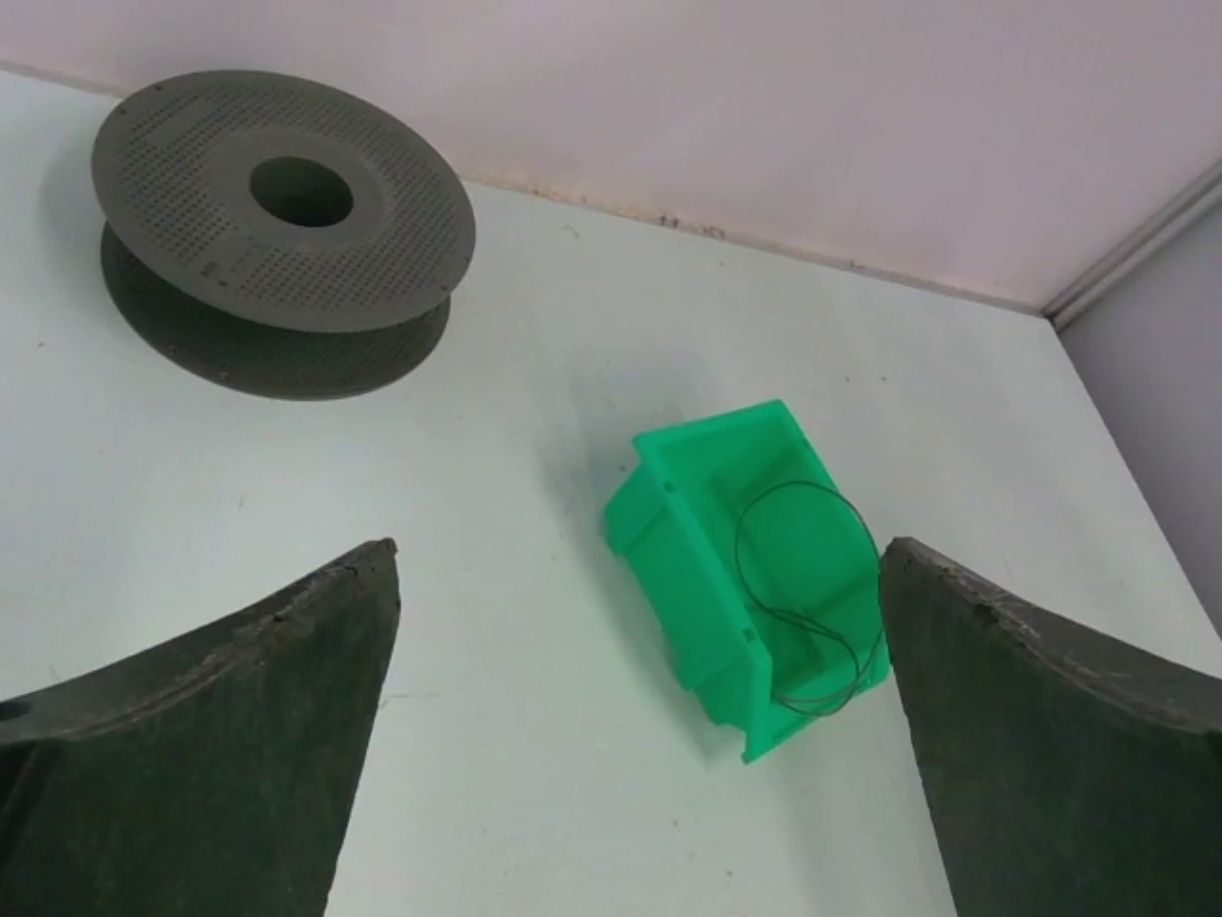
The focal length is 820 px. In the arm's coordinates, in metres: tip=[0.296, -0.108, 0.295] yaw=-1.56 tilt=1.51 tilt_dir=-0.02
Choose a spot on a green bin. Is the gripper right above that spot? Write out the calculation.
Green bin: at (684, 558)
Where the gripper would land: (370, 857)
Gap right in the picture: about 0.131 m
Gap up in the picture: about 0.151 m
Picture right, in the arm's axes = (cos(yaw), sin(yaw)) = (cos(-1.56), sin(-1.56)) = (0.011, -1.000)
Picture up, in the arm's axes = (-sin(yaw), cos(yaw)) = (1.000, 0.011)
Move = gap right * picture right + gap up * picture up = 0.131 * (0.011, -1.000) + 0.151 * (1.000, 0.011) = (0.152, -0.129) m
New position = tip + move = (0.296, -0.108) + (0.152, -0.129) = (0.448, -0.237) m
Length of the move = sqrt(0.152^2 + (-0.129)^2) = 0.199 m
Lined up (within 0.02 m)? 0.199 >= 0.02, so no
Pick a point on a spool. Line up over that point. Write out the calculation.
Spool: at (289, 228)
Where the gripper would land: (370, 857)
Gap right in the picture: about -0.111 m
Gap up in the picture: about 0.289 m
Picture right, in the arm's axes = (cos(yaw), sin(yaw)) = (cos(-1.56), sin(-1.56)) = (0.011, -1.000)
Picture up, in the arm's axes = (-sin(yaw), cos(yaw)) = (1.000, 0.011)
Move = gap right * picture right + gap up * picture up = -0.111 * (0.011, -1.000) + 0.289 * (1.000, 0.011) = (0.288, 0.114) m
New position = tip + move = (0.296, -0.108) + (0.288, 0.114) = (0.584, 0.006) m
Length of the move = sqrt(0.288^2 + 0.114^2) = 0.310 m
Lined up before moving (within 0.02 m)? 0.310 >= 0.02, so no
